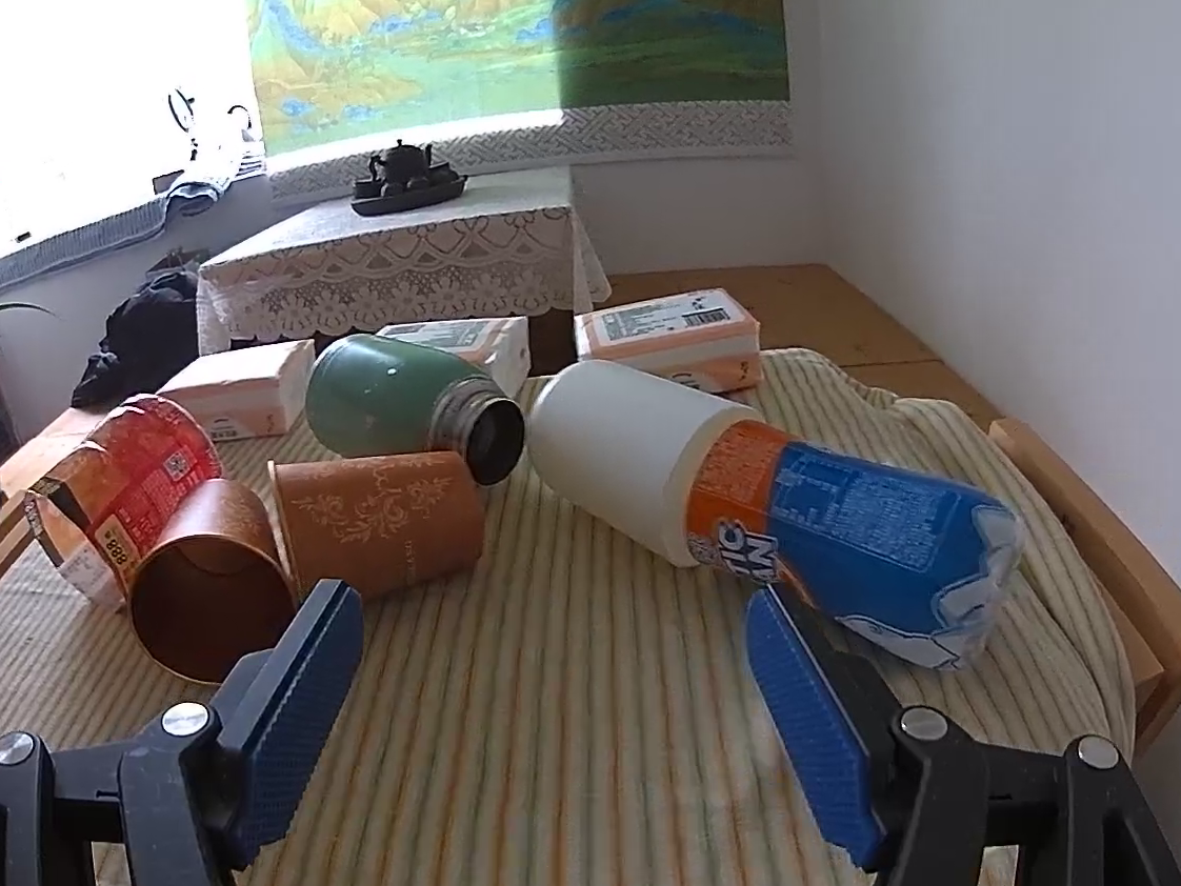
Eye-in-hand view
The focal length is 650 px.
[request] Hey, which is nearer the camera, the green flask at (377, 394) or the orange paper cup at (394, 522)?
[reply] orange paper cup
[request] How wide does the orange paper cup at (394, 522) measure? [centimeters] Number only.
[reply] 5.7
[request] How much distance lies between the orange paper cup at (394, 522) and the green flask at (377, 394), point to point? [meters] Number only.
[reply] 0.092
